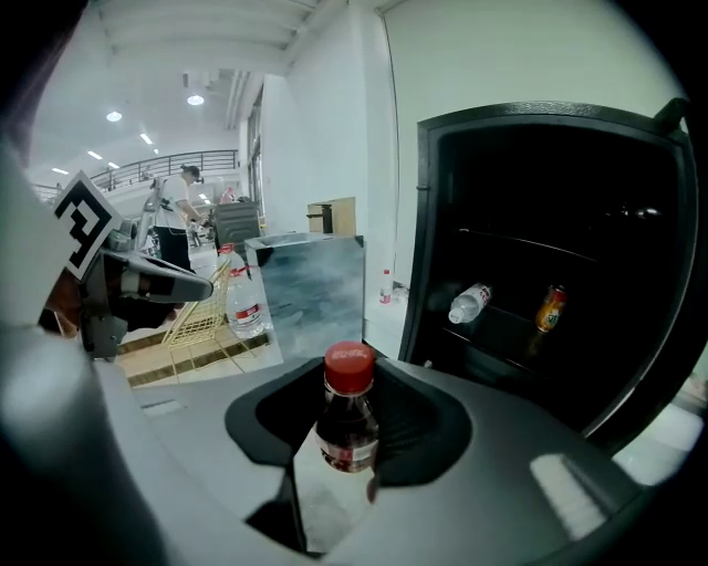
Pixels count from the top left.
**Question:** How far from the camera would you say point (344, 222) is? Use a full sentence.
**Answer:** The distance between the lens and point (344, 222) is 96.9 centimeters.

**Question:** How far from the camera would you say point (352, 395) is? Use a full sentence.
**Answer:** The distance between the lens and point (352, 395) is 8.8 centimeters.

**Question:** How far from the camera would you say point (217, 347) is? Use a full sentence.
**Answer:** The distance between the lens and point (217, 347) is 104.6 centimeters.

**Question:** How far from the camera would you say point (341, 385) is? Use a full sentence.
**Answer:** The distance between the lens and point (341, 385) is 8.7 centimeters.

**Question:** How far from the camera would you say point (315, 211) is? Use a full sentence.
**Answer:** The distance between the lens and point (315, 211) is 116.9 centimeters.

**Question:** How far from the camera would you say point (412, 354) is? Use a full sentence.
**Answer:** The distance between the lens and point (412, 354) is 36.2 centimeters.

